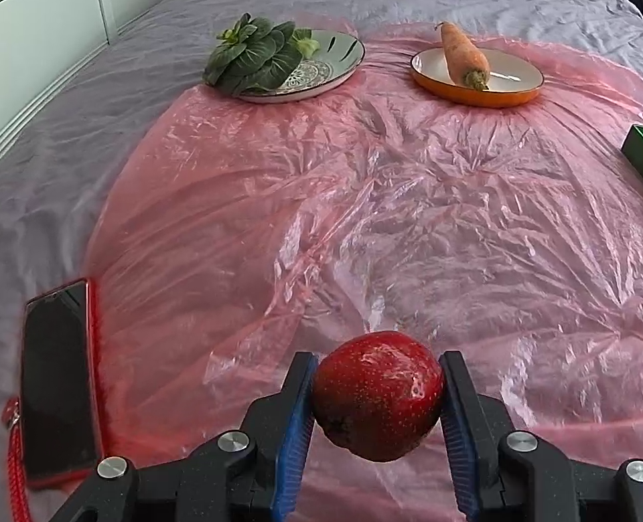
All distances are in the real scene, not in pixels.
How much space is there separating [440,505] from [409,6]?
0.783m

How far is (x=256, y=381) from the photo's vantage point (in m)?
0.226

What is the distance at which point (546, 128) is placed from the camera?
14.69 inches

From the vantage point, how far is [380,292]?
0.844ft

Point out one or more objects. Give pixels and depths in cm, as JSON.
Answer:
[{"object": "carrot", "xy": [464, 53], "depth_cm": 41.6}, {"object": "patterned plate", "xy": [331, 63], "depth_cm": 51.6}, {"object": "pink plastic sheet", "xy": [406, 221], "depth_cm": 29.9}, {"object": "orange dish", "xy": [496, 88], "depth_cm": 43.4}, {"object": "phone", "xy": [57, 381], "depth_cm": 24.3}, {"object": "dark red apple", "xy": [377, 395], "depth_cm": 9.3}]

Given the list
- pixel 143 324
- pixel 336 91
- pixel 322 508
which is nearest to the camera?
pixel 322 508

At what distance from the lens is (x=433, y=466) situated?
0.611 feet

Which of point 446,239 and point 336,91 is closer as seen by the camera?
point 446,239

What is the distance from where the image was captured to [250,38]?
422 mm

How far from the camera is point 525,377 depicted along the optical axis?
21.1 cm

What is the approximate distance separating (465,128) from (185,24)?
0.591 metres

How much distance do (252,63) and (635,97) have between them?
503 millimetres

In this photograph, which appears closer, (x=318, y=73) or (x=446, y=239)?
(x=446, y=239)

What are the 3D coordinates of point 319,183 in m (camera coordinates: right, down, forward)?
(-0.002, -0.062, 0.326)

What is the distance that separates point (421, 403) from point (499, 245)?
0.710 ft

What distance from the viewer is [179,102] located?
400 millimetres

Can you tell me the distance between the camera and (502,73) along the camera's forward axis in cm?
46.4

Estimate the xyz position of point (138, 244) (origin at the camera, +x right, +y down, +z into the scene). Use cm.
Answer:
(-14.6, -1.3, 30.4)
